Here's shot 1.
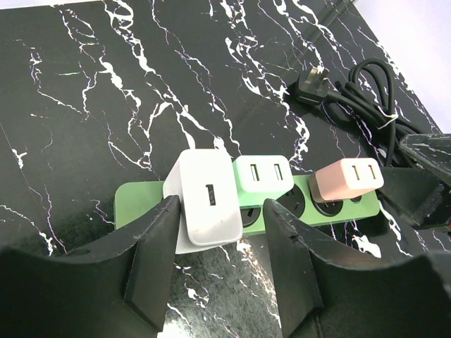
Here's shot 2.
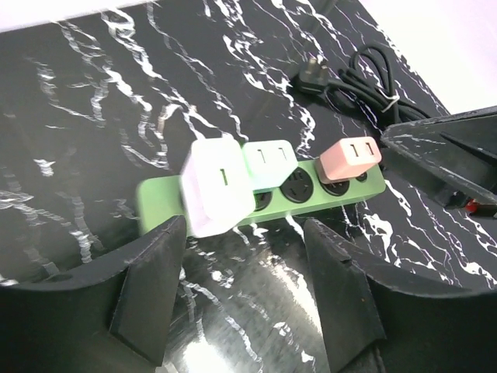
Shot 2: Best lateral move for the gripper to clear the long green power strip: right.
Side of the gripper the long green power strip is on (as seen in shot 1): left
